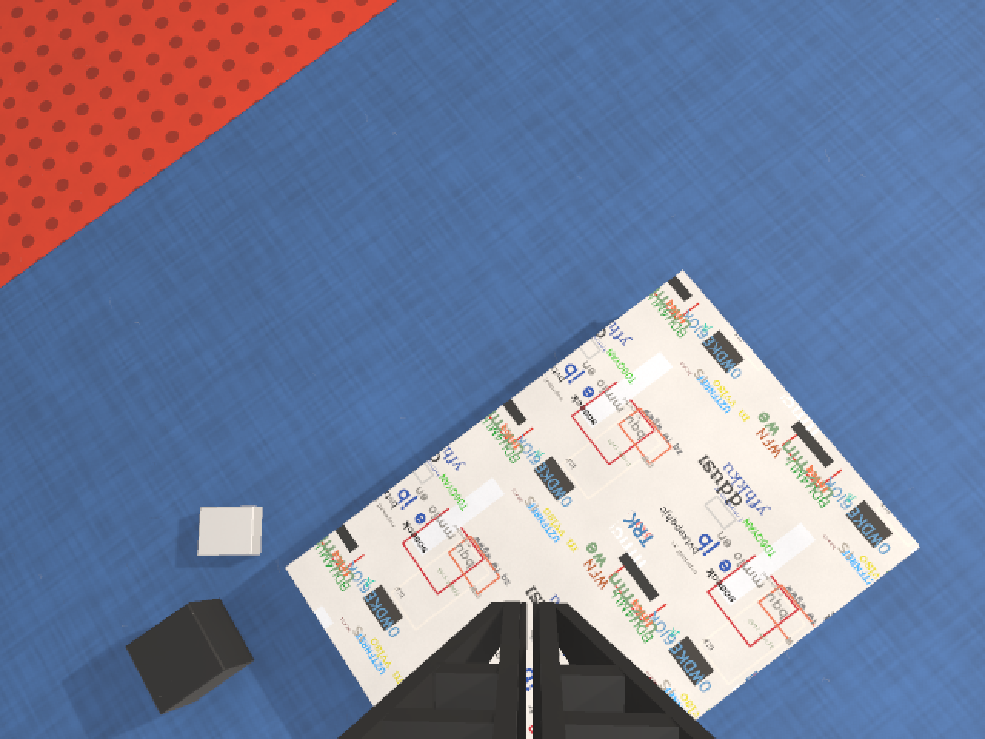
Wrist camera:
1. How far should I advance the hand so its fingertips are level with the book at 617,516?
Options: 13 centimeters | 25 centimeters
25 centimeters
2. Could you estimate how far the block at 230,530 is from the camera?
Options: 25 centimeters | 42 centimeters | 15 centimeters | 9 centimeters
42 centimeters
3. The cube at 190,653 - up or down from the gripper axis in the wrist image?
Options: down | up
down
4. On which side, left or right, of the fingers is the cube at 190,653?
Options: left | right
left
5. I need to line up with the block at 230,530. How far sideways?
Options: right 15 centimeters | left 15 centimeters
left 15 centimeters
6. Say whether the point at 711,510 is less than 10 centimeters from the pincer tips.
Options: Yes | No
No
